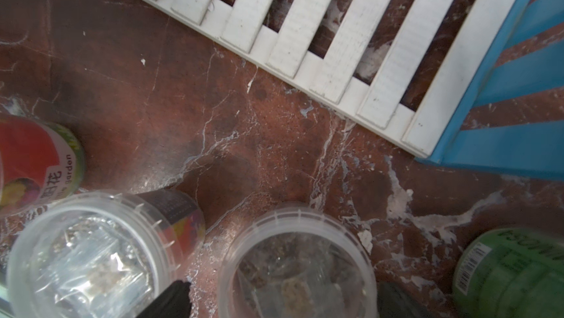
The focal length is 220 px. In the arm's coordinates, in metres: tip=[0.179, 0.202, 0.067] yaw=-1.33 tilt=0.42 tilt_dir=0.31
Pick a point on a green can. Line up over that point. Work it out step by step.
Green can: at (528, 286)
Where the gripper would land: (285, 287)
Error right in the picture ≈ 0.125 m
Error up in the picture ≈ -0.009 m
Picture right, in the arm's axes = (cos(yaw), sin(yaw)) = (cos(-1.33), sin(-1.33)) = (0.238, -0.971)
Picture up, in the arm's axes = (-sin(yaw), cos(yaw)) = (0.971, 0.238)
Move = error right · picture right + error up · picture up = 0.125 · (0.238, -0.971) + (-0.009) · (0.971, 0.238) = (0.021, -0.124) m
Goal = tip + move = (0.179, 0.202) + (0.021, -0.124) = (0.200, 0.078) m
Distance to move = √(0.021² + (-0.124)²) = 0.126 m
Already lined up (within 0.02 m)? 0.126 ≥ 0.02, so no
